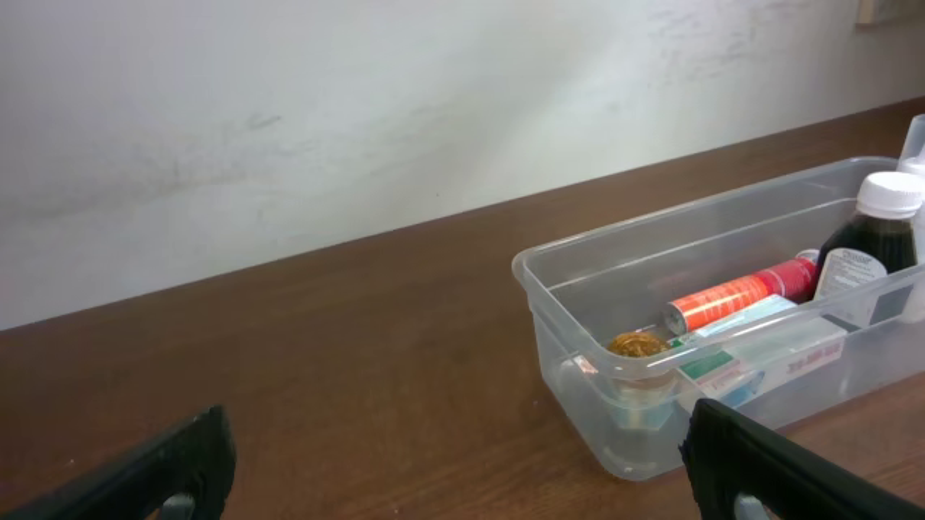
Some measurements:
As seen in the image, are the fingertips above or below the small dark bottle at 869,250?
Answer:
below
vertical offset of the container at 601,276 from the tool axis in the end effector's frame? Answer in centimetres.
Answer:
down: 9.4
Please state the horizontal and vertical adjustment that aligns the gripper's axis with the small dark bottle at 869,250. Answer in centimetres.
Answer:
right: 27.1 / down: 5.7
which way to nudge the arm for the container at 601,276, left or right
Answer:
right
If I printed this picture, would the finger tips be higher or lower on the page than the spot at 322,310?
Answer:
lower
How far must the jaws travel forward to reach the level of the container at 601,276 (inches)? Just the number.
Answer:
9.6
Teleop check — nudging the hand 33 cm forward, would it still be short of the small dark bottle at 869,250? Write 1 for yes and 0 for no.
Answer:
0
